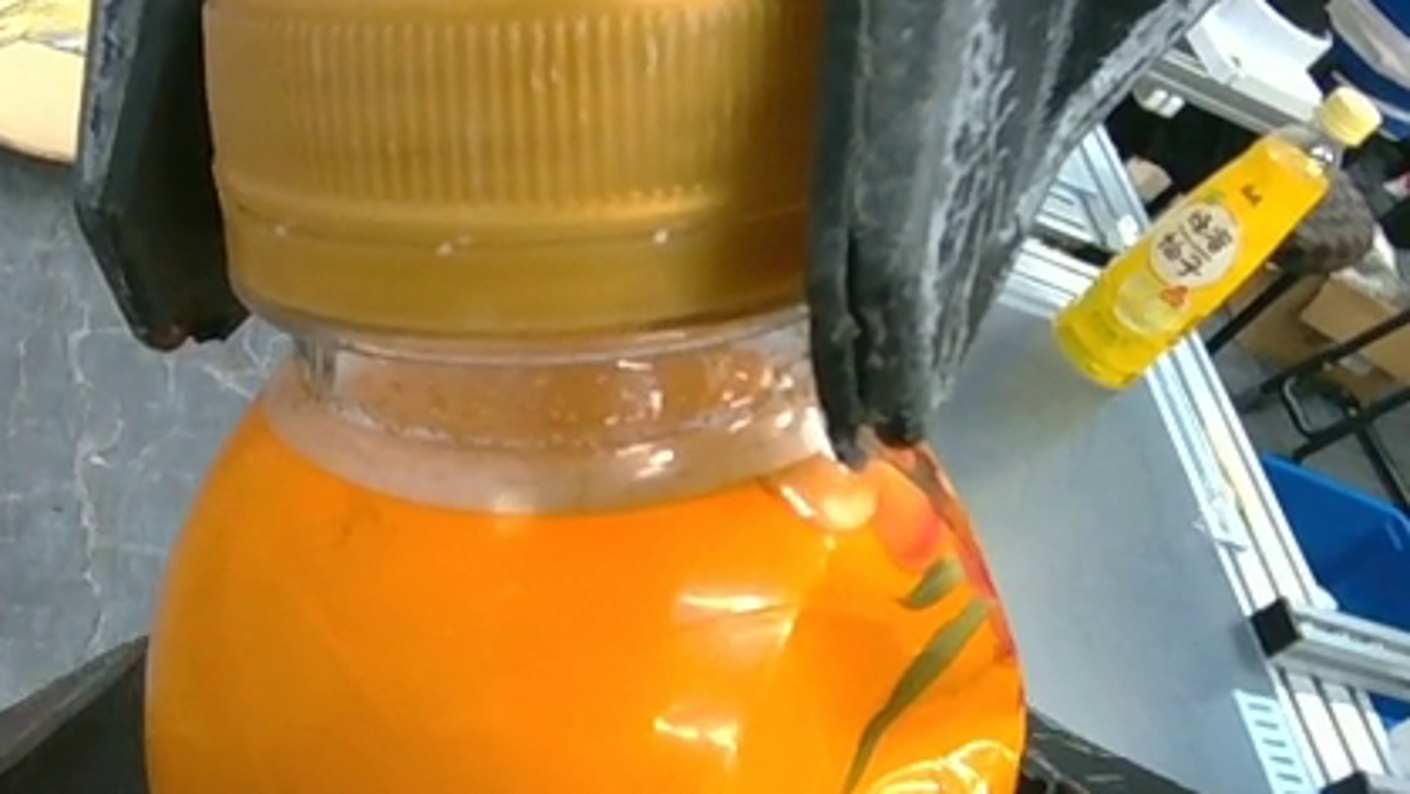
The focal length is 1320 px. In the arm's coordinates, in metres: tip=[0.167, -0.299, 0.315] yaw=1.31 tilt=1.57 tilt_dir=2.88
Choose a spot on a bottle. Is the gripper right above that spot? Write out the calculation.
Bottle: at (587, 721)
Going straight down, the gripper lands at: (513, 656)
Gap right in the image ≈ -0.020 m (as if seen from straight overhead; perspective puts the point's pixel right of the landing spot)
Gap up in the image ≈ -0.047 m
Image right, in the arm's axes = (cos(yaw), sin(yaw)) = (cos(1.31), sin(1.31)) = (0.258, 0.966)
Image up, in the arm's axes = (-sin(yaw), cos(yaw)) = (-0.966, 0.258)
Move = gap right × image right + gap up × image up = -0.020 × (0.258, 0.966) + (-0.047) × (-0.966, 0.258) = (0.040, -0.031) m
Target = tip + move = (0.167, -0.299) + (0.040, -0.031) = (0.207, -0.330) m
Distance to move = √(0.040² + (-0.031)²) = 0.051 m
Lined up (within 0.02 m)? 0.051 ≥ 0.02, so no
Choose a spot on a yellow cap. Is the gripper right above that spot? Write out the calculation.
Yellow cap: at (496, 126)
Going straight down, the gripper lands at: (513, 656)
Gap right in the image ≈ -0.033 m
Gap up in the image ≈ -0.027 m (as if seen from straight overhead; perspective puts the point's pixel above the landing spot)
Image right, in the arm's axes = (cos(yaw), sin(yaw)) = (cos(1.31), sin(1.31)) = (0.258, 0.966)
Image up, in the arm's axes = (-sin(yaw), cos(yaw)) = (-0.966, 0.258)
Move = gap right × image right + gap up × image up = -0.033 × (0.258, 0.966) + (-0.027) × (-0.966, 0.258) = (0.018, -0.039) m
Target = tip + move = (0.167, -0.299) + (0.018, -0.039) = (0.185, -0.338) m
Distance to move = √(0.018² + (-0.039)²) = 0.043 m
Lined up (within 0.02 m)? 0.043 ≥ 0.02, so no
